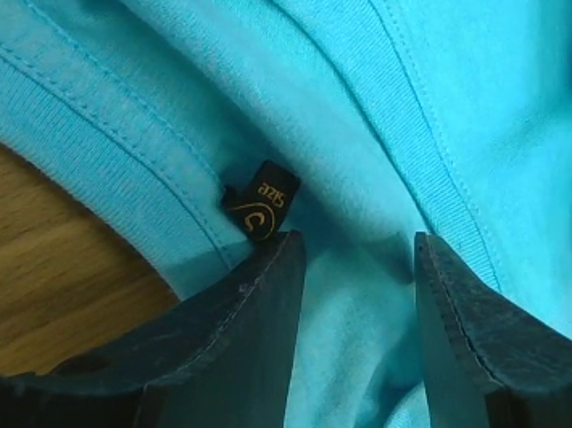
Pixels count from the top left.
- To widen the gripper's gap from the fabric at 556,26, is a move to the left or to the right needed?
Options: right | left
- left
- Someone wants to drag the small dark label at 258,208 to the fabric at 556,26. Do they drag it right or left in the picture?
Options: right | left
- right
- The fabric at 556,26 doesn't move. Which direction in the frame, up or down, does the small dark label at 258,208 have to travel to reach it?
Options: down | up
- up
